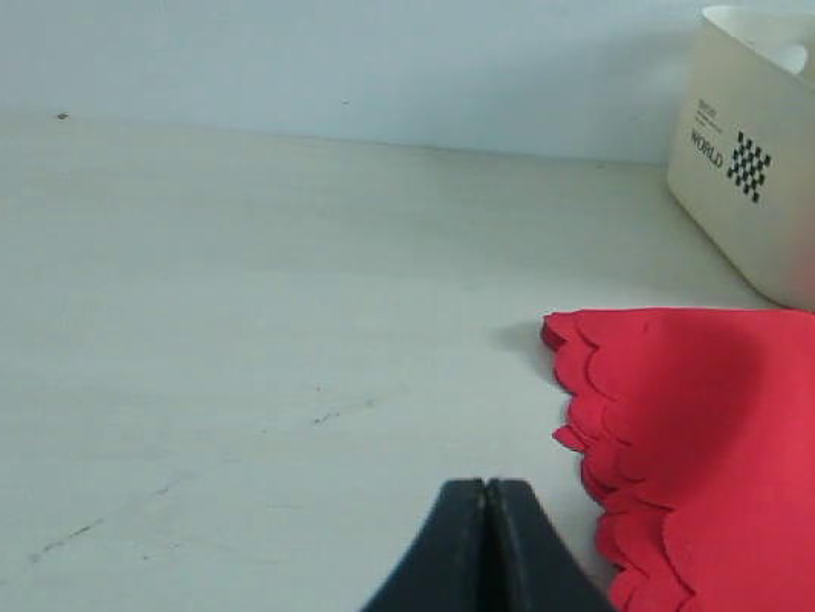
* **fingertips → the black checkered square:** 44.3 centimetres.
